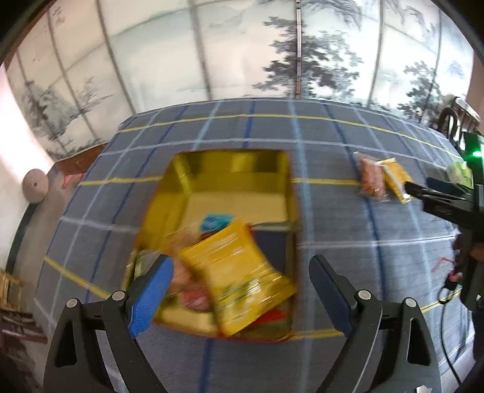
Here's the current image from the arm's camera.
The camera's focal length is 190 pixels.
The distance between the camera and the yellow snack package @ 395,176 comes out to 0.245 meters.
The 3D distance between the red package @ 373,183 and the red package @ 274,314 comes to 0.238 meters.
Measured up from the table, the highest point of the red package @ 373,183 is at 0.024 meters.
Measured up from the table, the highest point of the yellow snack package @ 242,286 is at 0.054 meters.
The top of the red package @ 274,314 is 0.034 meters above the table.
